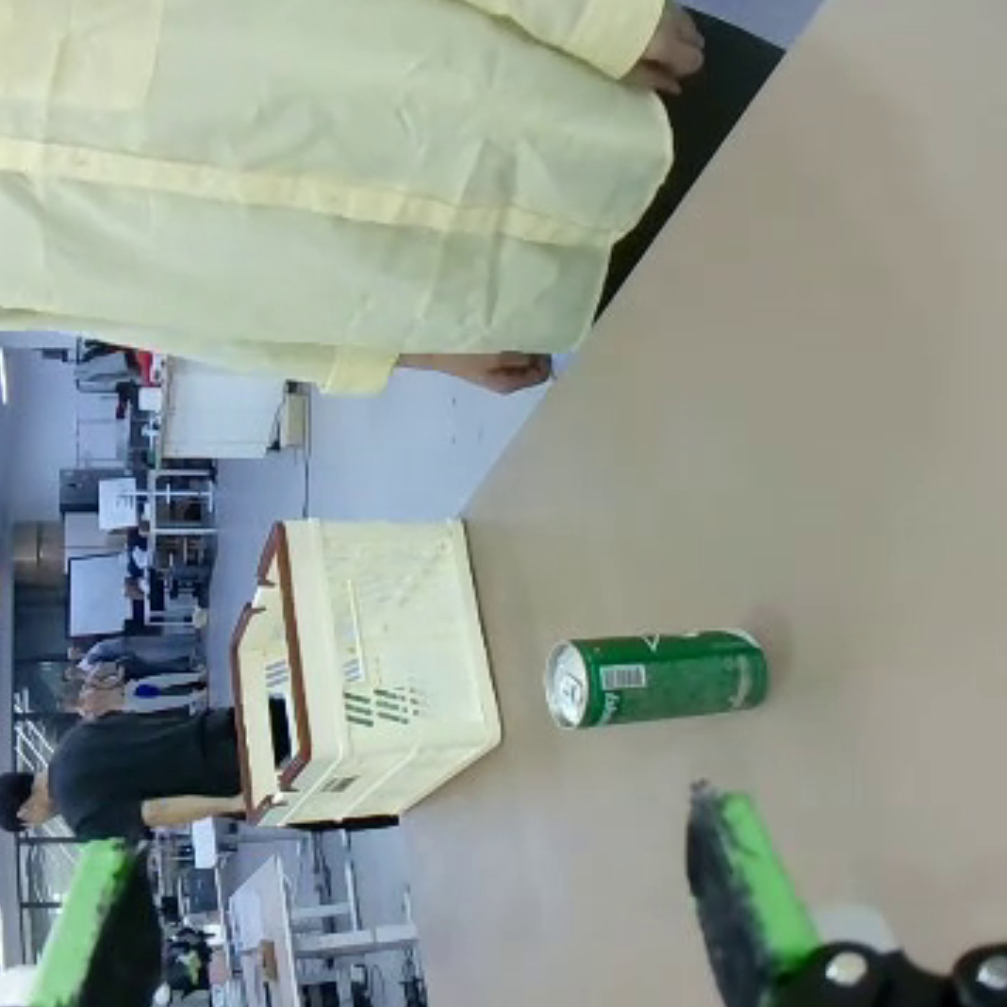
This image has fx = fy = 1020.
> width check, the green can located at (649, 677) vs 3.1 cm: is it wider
yes
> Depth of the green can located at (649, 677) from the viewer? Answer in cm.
The green can located at (649, 677) has a depth from the camera of 57.3 cm.
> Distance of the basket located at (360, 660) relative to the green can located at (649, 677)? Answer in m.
The vector from the green can located at (649, 677) to the basket located at (360, 660) has a length of 0.455 m.
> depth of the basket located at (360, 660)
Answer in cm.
The basket located at (360, 660) sits 98.3 cm from the camera.
